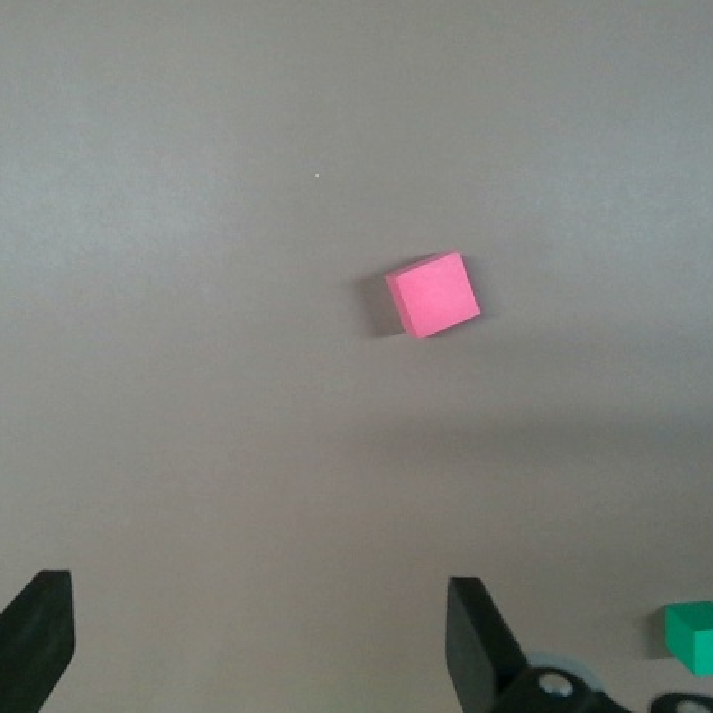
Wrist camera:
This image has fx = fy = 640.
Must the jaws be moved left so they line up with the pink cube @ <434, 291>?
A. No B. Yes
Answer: A
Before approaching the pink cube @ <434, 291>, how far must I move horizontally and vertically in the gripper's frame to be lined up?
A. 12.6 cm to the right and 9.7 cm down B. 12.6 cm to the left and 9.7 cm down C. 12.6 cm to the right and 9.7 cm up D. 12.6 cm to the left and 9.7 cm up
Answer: C
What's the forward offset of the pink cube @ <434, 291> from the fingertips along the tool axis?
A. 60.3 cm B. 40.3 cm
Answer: B
